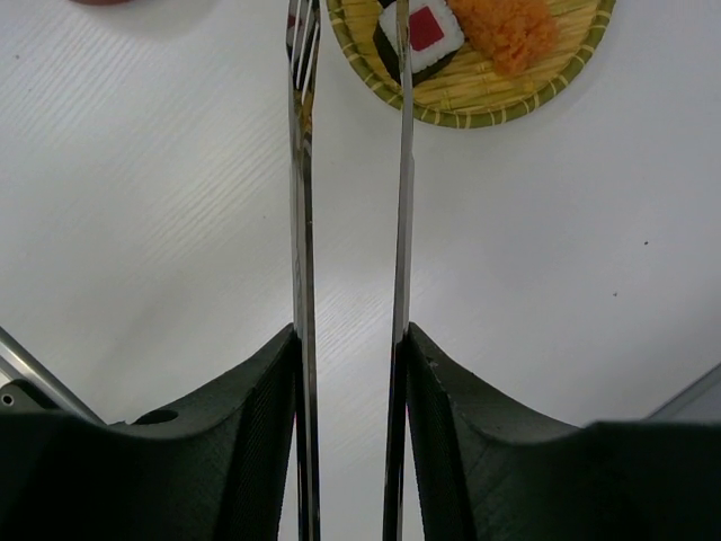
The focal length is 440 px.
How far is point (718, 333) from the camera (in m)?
0.33
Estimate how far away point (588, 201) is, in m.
0.31
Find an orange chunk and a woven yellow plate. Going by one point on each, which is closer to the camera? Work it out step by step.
Orange chunk: pixel (513, 23), depth: about 24.8 cm
Woven yellow plate: pixel (484, 107), depth: about 28.2 cm
Comparison: 24.8 < 28.2
Closer to the camera: orange chunk
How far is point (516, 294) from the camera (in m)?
0.32
